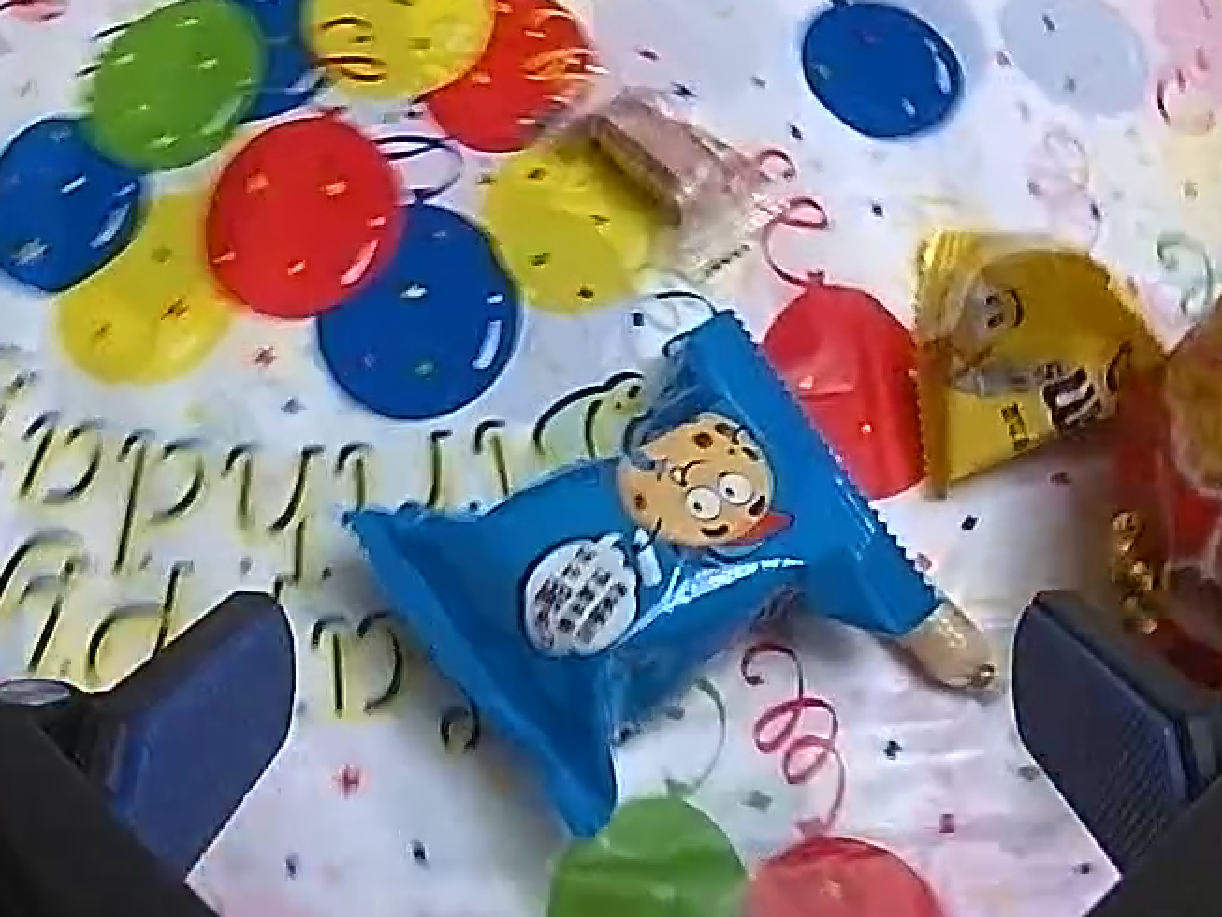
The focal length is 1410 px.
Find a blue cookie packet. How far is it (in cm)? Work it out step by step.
Pixel: (571, 607)
Endpoints: (478, 706), (863, 496)
Apparent size = sqrt((863 - 478)^2 + (706 - 496)^2) = 439 px
Physical size: about 7.5 cm
Distance from the camera = focal length * physical size / apparent size = 1410 * 7.5 / 439 = 24.1 cm
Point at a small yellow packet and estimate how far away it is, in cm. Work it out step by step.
Pixel: (1028, 337)
Endpoints: (1027, 241), (1039, 446)
Apparent size = sqrt((1039 - 1027)^2 + (446 - 241)^2) = 205 px
Physical size: about 4.0 cm
Distance from the camera = focal length * physical size / apparent size = 1410 * 4.0 / 205 = 27.5 cm
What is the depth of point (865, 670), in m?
0.253
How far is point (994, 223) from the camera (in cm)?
31.3
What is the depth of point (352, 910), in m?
0.221
